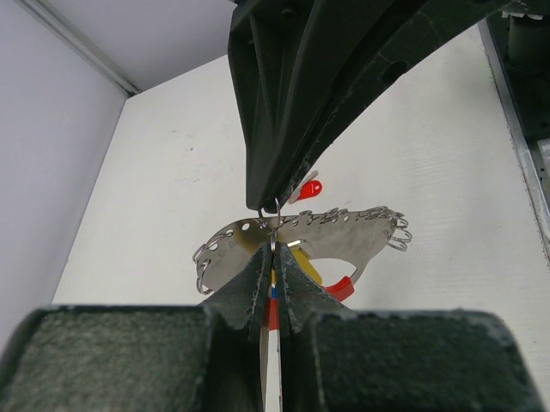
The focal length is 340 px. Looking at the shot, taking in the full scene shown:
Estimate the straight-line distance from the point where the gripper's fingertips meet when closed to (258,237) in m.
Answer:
0.018

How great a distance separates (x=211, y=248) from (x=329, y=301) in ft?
0.276

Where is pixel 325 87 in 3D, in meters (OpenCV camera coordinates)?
(0.017, -0.041, 0.113)

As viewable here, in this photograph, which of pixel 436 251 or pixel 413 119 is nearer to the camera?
pixel 436 251

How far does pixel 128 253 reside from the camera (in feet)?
1.770

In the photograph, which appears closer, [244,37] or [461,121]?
[244,37]

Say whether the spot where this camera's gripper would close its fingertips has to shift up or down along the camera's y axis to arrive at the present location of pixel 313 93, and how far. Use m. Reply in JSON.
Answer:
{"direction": "up", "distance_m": 0.057}

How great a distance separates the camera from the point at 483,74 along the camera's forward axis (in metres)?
0.376

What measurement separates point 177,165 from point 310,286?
525mm

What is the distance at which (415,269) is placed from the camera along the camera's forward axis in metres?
0.321

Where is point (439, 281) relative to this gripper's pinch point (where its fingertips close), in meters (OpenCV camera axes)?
(0.150, 0.048, 0.157)

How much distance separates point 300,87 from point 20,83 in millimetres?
722

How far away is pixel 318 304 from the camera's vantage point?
8.2 cm

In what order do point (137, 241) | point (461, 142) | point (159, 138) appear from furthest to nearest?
point (159, 138) → point (137, 241) → point (461, 142)

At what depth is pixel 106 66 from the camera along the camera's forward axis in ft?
2.520

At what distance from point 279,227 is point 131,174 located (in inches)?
21.49

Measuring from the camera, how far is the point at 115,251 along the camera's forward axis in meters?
0.556

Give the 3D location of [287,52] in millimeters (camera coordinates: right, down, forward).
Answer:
(5, -61, 131)

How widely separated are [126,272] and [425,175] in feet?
1.461

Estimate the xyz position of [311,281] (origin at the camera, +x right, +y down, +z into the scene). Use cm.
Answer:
(1.1, 2.1, 9.8)

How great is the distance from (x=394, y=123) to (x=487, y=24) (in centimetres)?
16.1

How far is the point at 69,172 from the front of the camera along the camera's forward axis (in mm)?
667

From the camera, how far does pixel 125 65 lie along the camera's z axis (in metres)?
0.782

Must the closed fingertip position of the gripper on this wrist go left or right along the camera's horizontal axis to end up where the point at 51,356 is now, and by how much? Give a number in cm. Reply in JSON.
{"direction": "left", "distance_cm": 2.1}

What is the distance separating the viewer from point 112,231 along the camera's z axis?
58.7cm

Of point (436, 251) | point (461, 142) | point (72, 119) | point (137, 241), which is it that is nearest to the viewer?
point (436, 251)
